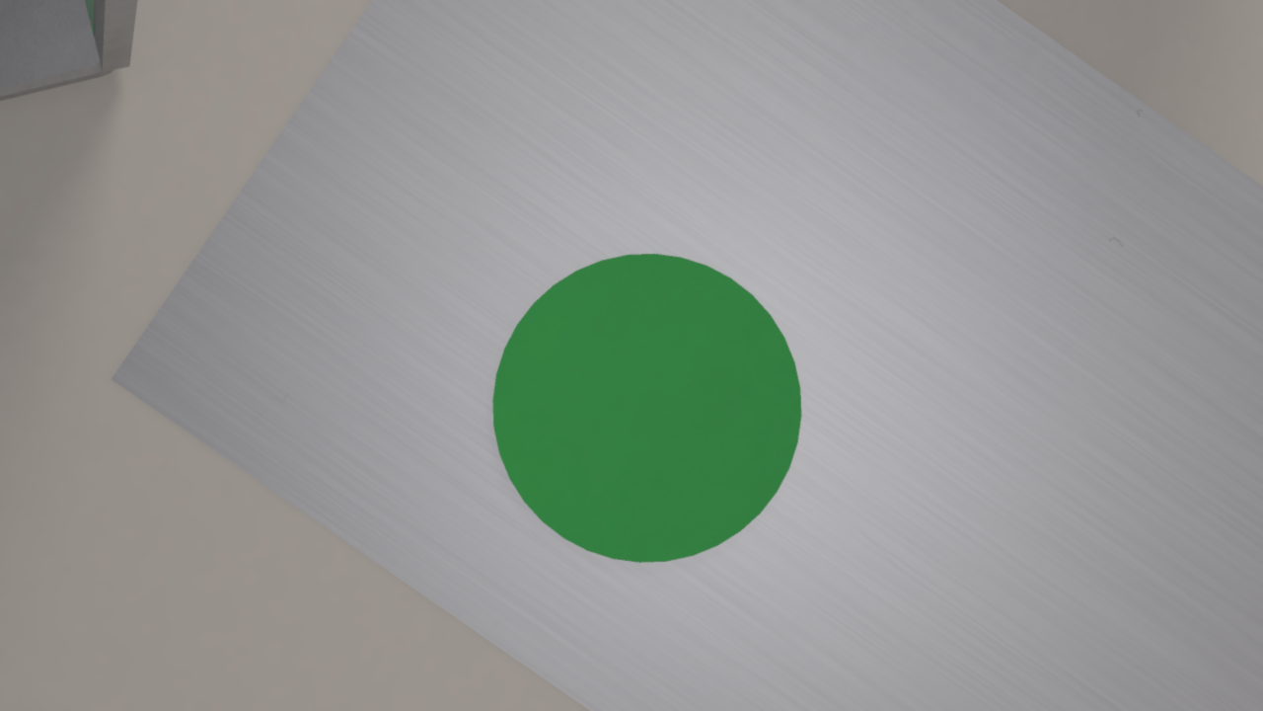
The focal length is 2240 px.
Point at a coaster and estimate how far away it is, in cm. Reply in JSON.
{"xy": [646, 408], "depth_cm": 65.5}
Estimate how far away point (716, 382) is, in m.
0.66
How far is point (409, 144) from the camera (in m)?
0.66
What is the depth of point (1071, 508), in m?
0.66
